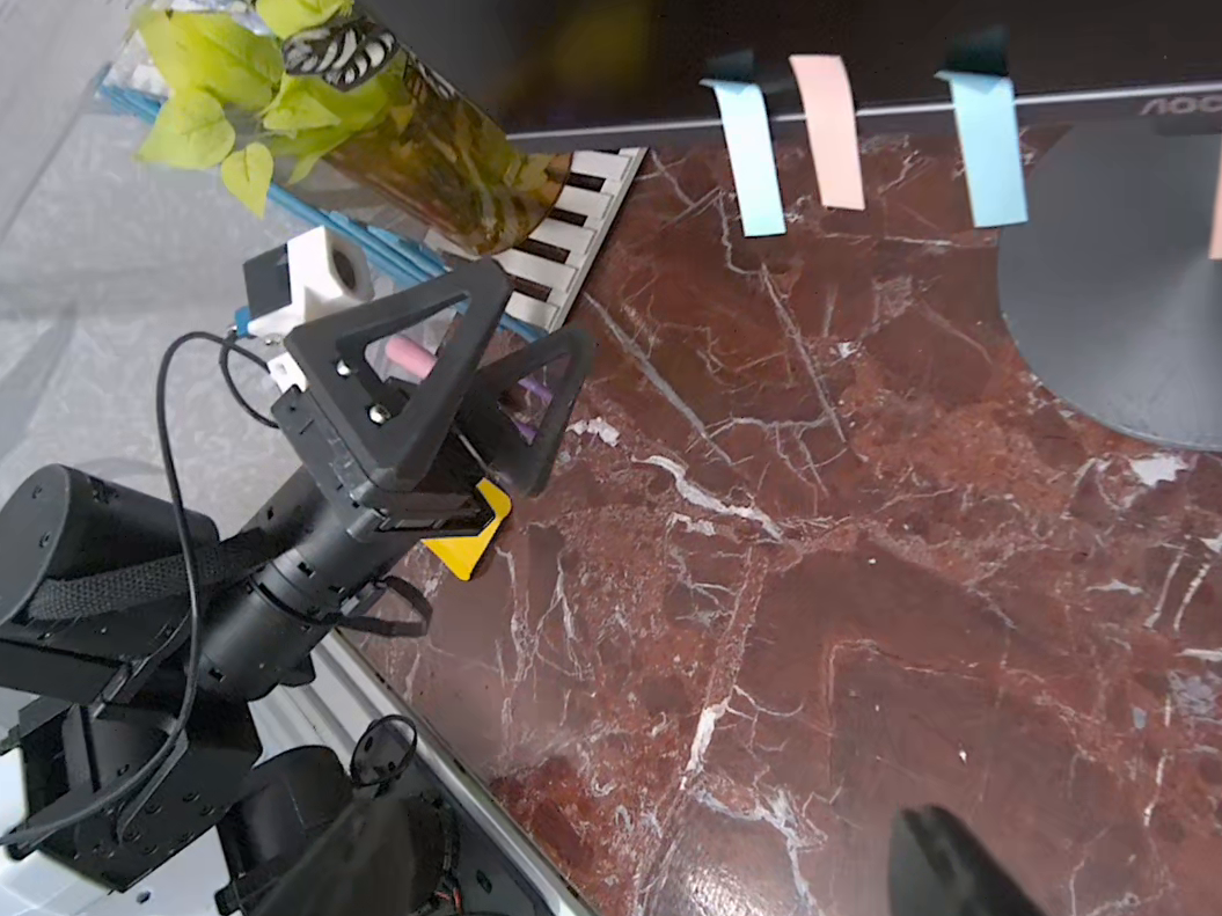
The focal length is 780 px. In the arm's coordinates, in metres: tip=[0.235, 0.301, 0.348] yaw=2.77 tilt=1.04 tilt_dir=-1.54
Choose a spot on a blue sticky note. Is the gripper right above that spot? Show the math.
Blue sticky note: at (980, 92)
Where the gripper would land: (1071, 815)
Gap right in the image ≈ 0.044 m (as if seen from straight overhead; perspective puts the point's pixel left of the landing spot)
Gap up in the image ≈ 0.210 m
Image right, in the arm's axes = (cos(yaw), sin(yaw)) = (cos(2.77), sin(2.77)) = (-0.932, 0.363)
Image up, in the arm's axes = (-sin(yaw), cos(yaw)) = (-0.363, -0.932)
Move = gap right × image right + gap up × image up = 0.044 × (-0.932, 0.363) + 0.210 × (-0.363, -0.932) = (-0.117, -0.180) m
New position = tip + move = (0.235, 0.301) + (-0.117, -0.180) = (0.118, 0.121) m
Distance to move = √((-0.117)² + (-0.180)²) = 0.215 m
Lined up (within 0.02 m)? 0.215 ≥ 0.02, so no
